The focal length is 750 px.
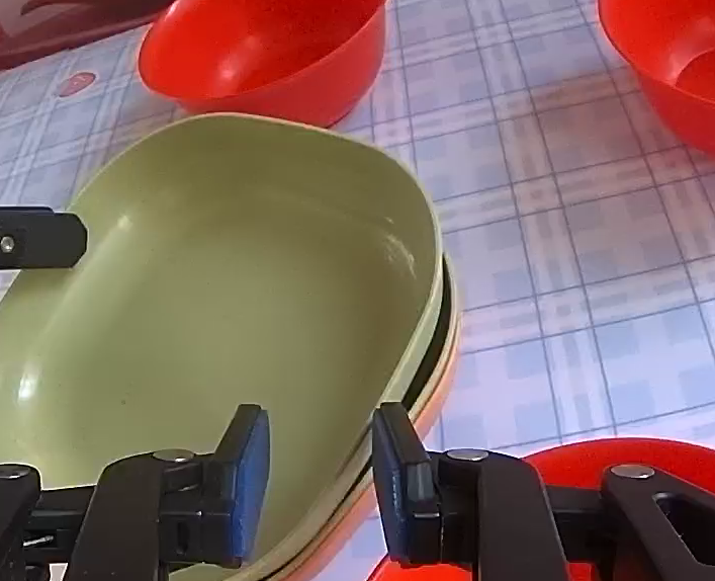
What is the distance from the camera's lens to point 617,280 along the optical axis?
24.2 cm

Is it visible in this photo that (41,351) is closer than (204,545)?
No

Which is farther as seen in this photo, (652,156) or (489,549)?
(652,156)

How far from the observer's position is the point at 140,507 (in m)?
0.081

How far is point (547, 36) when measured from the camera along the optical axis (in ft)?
1.058

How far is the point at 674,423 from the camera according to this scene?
20.8cm

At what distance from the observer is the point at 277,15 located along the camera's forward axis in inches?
14.14

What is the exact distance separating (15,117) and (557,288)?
0.350 m

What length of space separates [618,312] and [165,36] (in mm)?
236

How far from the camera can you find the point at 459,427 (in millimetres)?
230

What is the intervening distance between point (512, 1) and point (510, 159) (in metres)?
0.108

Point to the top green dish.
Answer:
[209,284]

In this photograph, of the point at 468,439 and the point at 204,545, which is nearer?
the point at 204,545

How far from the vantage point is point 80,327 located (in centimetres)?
21.5

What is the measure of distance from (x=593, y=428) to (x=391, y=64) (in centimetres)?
20.3

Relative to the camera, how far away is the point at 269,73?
0.360m

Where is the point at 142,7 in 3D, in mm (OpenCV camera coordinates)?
(-167, -219, 547)

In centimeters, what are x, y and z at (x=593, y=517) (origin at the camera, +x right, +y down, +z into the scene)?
(2.9, 2.8, 8.6)
